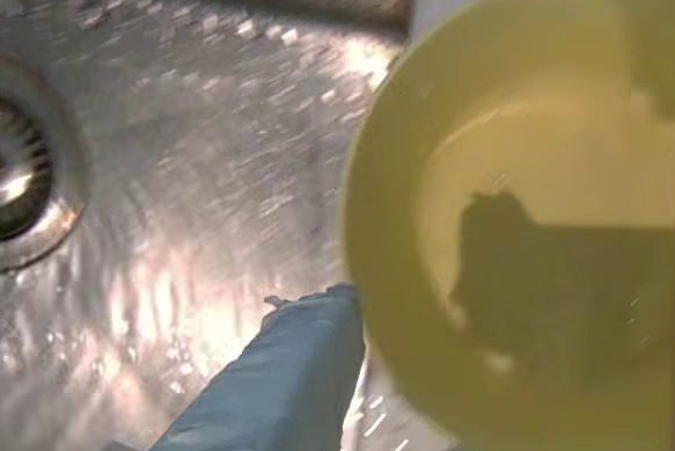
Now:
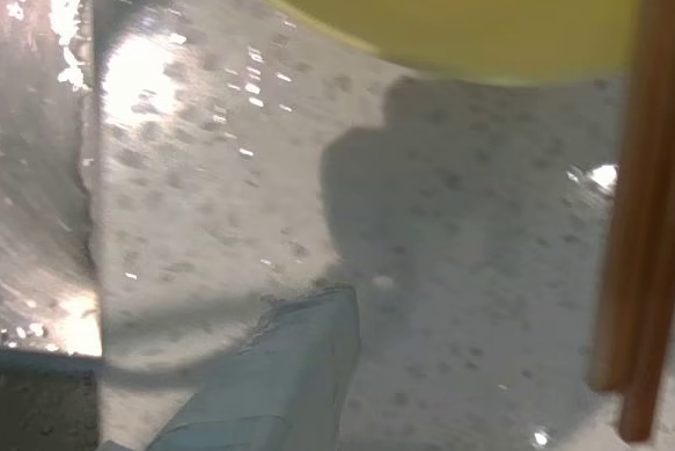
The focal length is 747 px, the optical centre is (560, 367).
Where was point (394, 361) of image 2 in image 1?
out of view
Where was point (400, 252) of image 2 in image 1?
out of view
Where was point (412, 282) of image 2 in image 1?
out of view
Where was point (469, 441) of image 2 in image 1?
out of view
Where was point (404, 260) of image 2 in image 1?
out of view
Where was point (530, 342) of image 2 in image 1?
out of view
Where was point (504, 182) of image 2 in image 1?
out of view
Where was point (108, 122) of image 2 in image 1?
out of view
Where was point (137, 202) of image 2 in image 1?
out of view
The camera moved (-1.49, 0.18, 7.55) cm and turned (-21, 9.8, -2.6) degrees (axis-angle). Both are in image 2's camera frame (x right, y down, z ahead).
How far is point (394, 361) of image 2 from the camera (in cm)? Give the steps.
Same point in image 1: out of view, so can't triangulate
Depth: about 18.6 cm
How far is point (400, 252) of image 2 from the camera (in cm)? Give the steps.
Same point in image 1: out of view, so can't triangulate
Depth: about 17.4 cm
